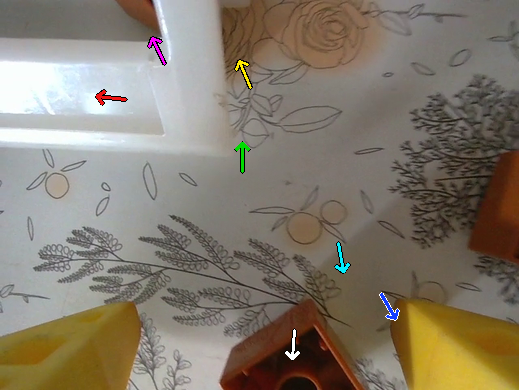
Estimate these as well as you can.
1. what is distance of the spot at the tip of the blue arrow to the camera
About 9.1 centimeters.
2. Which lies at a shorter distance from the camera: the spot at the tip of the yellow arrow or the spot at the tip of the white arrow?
The spot at the tip of the white arrow.
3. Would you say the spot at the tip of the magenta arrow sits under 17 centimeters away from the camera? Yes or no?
yes
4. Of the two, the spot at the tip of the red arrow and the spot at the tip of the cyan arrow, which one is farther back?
The spot at the tip of the cyan arrow, I'd say.
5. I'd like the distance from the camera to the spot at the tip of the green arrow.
Maybe 10.8 centimeters.
